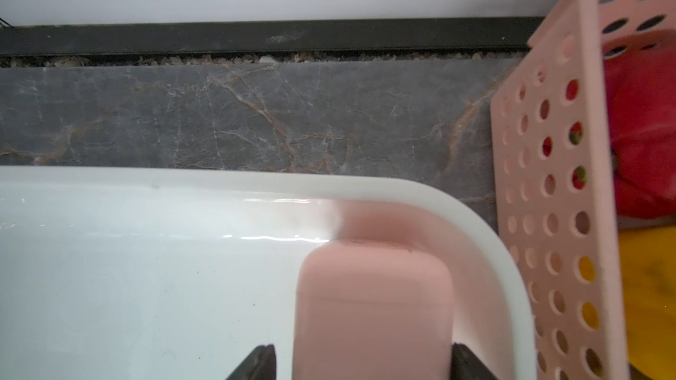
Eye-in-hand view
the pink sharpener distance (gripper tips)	0.9 inches.
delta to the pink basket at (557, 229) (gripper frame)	Right: 3.1 inches, up: 1.4 inches, forward: 1.1 inches.
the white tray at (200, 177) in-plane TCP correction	Left: 2.3 inches, up: 2.2 inches.
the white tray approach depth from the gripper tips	1.0 inches.
